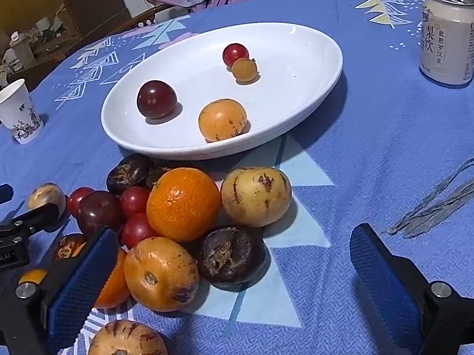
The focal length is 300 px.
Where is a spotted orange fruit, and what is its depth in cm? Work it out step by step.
Location: (183, 204)
Endpoints: (170, 238), (197, 169)
Size in pixels = √((197 − 170)² + (238 − 169)²) = 74 px
Physical size ≈ 4.4 cm
Depth = focal length × physical size / size in pixels = 300 × 4.4 / 74 = 17.8 cm
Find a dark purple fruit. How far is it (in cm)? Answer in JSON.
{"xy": [232, 254], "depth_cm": 15.9}
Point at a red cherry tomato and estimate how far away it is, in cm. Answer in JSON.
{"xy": [234, 51], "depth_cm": 33.2}
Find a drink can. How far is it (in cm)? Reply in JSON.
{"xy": [450, 16], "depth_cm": 20.3}
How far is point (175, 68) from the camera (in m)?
0.384
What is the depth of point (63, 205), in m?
0.239
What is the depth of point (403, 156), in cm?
20.2
